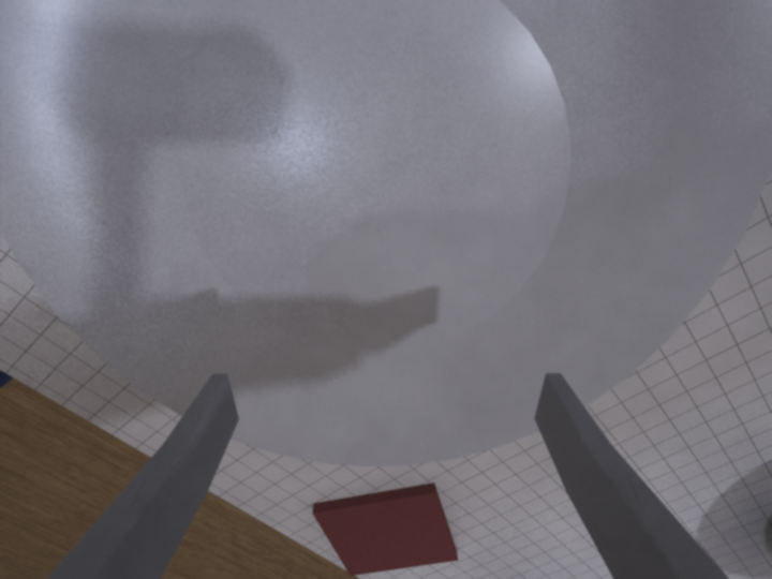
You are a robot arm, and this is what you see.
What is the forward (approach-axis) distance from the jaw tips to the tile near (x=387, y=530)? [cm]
6.0 cm

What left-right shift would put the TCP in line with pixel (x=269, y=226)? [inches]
left by 1.8 in

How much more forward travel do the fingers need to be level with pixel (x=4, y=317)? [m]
0.066 m

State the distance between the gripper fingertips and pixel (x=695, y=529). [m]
0.282 m

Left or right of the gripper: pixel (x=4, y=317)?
left

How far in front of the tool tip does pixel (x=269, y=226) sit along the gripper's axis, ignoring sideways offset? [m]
0.062 m

